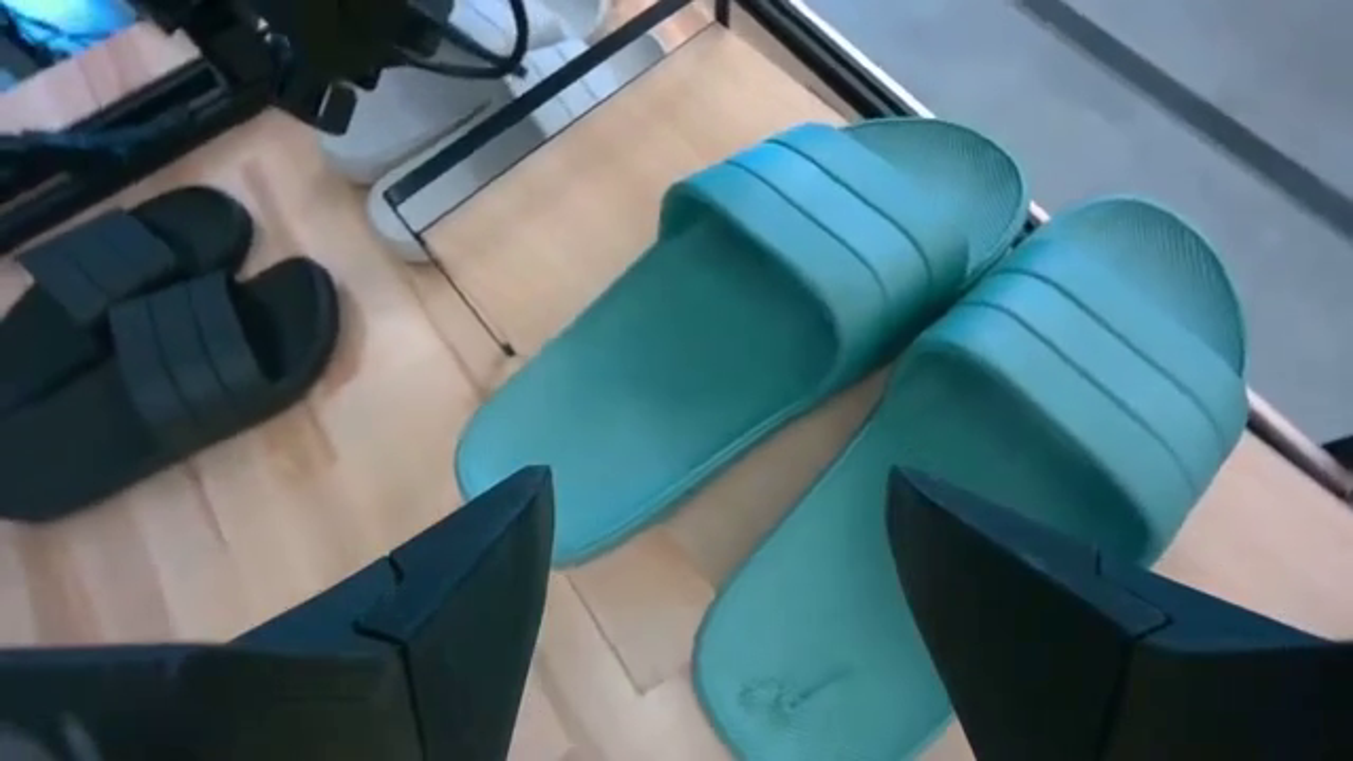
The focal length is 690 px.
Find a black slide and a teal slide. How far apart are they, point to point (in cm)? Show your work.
Black slide: at (223, 341), depth: about 43.9 cm
Teal slide: at (829, 235), depth: about 24.2 cm
Gap in the image plane: about 34.6 cm
Depth gap = 43.9 - 24.2 = 19.7 cm
Straight-line distance = sqrt(gap in the image plane^2 + depth gap^2) = sqrt(34.6^2 + 19.7^2) = 39.8 cm
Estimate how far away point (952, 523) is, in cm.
8.8
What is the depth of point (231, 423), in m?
0.452
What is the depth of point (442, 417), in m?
0.459
